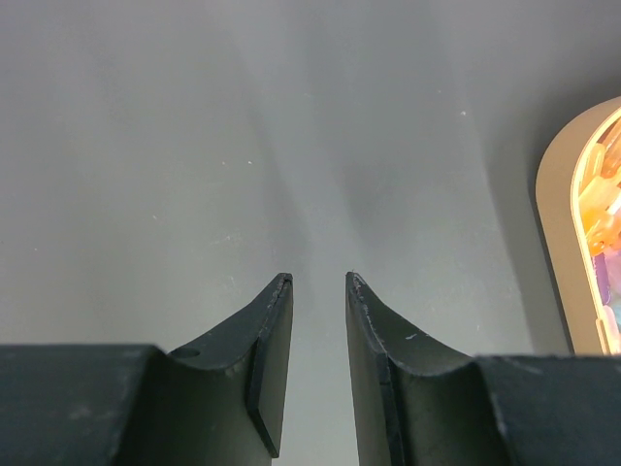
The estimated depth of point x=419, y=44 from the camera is 7.1 in.
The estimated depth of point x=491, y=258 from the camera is 7.7 in.
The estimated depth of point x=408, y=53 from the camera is 7.2 in.
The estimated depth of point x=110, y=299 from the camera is 9.1 in.
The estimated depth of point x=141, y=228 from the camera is 8.6 in.
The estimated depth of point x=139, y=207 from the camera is 8.6 in.
